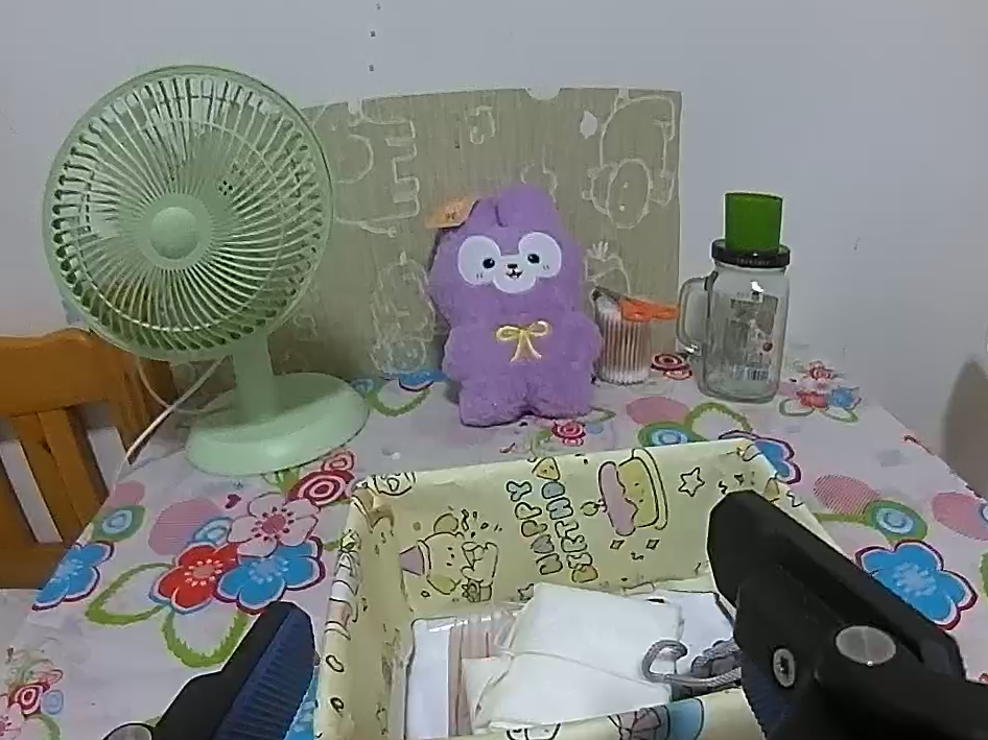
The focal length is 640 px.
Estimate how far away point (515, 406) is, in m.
0.543
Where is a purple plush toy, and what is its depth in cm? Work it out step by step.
Location: (508, 277)
Endpoints: (446, 319), (583, 293)
Size in the image = sqrt((583 - 446)^2 + (319 - 293)^2) = 139 px
True size: about 12.1 cm
Distance from the camera = focal length * true size / size in the image = 640 * 12.1 / 139 = 55.7 cm
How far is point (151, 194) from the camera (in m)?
0.348
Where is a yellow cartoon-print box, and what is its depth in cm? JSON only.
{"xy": [624, 518], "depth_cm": 31.2}
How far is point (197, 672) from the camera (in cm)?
30.7
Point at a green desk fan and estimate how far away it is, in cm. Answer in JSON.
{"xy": [189, 192], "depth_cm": 35.5}
